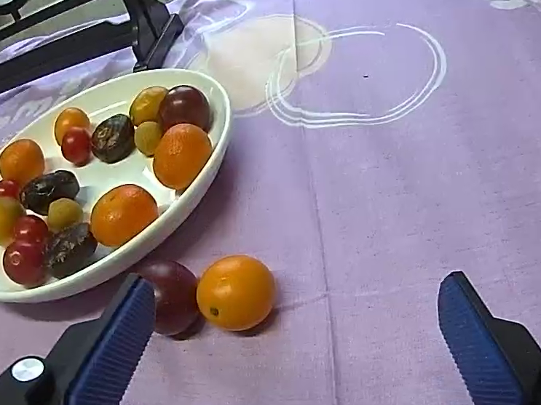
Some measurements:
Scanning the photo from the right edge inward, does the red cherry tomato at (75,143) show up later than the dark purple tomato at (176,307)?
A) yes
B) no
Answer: A
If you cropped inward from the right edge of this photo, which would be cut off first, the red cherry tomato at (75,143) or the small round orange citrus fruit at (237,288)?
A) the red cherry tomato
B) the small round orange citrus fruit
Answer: B
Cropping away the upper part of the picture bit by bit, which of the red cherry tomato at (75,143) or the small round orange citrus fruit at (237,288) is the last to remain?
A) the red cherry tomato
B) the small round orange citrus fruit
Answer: B
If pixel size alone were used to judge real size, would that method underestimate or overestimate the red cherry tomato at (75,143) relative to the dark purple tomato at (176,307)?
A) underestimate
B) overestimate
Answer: A
